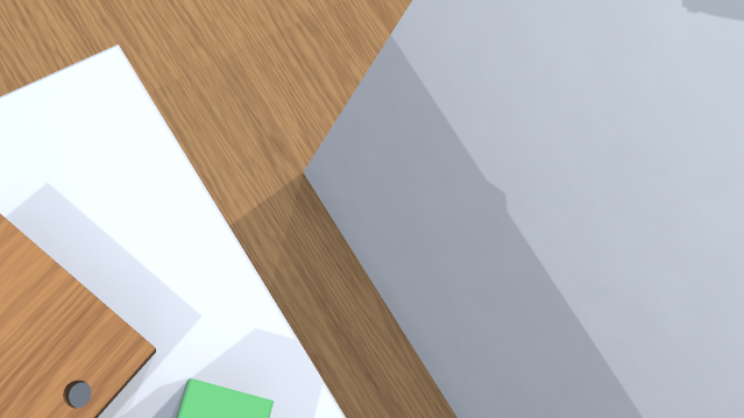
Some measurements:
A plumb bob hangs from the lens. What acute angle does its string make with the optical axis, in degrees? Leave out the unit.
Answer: 22
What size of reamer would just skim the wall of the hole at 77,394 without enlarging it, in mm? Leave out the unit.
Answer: 14
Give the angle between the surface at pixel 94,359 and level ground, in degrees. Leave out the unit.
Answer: 0
